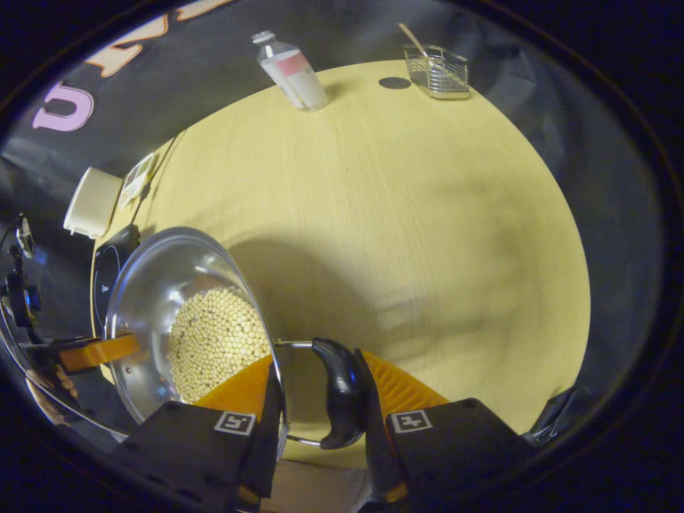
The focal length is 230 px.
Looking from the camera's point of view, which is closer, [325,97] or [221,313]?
[221,313]

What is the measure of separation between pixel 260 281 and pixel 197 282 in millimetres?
71

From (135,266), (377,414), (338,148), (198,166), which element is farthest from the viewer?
(198,166)

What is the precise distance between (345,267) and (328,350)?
0.398 ft

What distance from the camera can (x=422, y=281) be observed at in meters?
0.202

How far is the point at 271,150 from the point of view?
0.965ft

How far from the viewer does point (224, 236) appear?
0.277 meters

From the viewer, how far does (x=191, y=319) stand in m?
0.200

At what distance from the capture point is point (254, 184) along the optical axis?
283mm

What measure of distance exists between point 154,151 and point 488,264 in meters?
0.832

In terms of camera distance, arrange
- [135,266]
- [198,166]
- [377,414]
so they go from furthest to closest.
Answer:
[198,166], [135,266], [377,414]

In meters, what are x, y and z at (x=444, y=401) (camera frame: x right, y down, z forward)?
(0.048, 0.071, 0.074)

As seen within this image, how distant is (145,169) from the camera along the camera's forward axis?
0.396 m

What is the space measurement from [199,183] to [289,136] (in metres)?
0.182

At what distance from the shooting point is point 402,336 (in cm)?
19.4

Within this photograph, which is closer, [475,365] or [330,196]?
[475,365]

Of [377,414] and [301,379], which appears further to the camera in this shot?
[301,379]

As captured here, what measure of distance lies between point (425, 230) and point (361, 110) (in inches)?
9.15

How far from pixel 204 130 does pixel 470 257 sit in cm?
58.1

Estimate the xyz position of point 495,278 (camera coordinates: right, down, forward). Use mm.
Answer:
(150, 22, 185)

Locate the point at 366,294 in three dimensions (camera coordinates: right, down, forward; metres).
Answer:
(0.024, 0.041, 0.212)

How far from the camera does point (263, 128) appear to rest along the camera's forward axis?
1.042 ft

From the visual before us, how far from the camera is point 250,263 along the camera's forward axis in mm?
253
